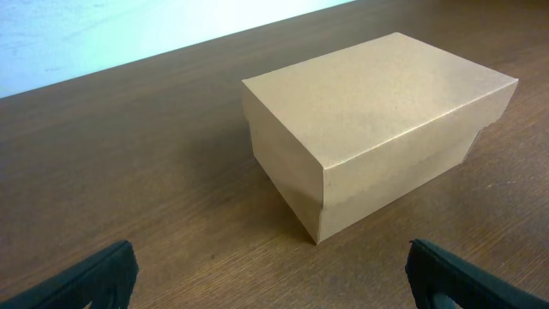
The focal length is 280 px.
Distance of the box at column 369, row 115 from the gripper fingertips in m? 0.151 m.
